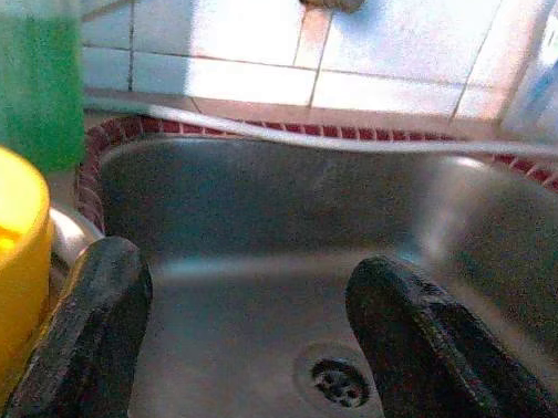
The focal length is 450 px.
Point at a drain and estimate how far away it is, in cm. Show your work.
Position in the image: (339, 380)
Edge pixels: (319, 362), (362, 404)
Span in pixels = sqrt((362 - 319)^2 + (404 - 362)^2) = 60 px
Physical span ≈ 4.8 cm
Distance = focal length * physical span / span in pixels = 450 * 4.8 / 60 = 36.0 cm
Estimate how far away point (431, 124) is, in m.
0.50
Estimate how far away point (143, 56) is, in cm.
42.0
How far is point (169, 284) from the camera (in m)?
0.42
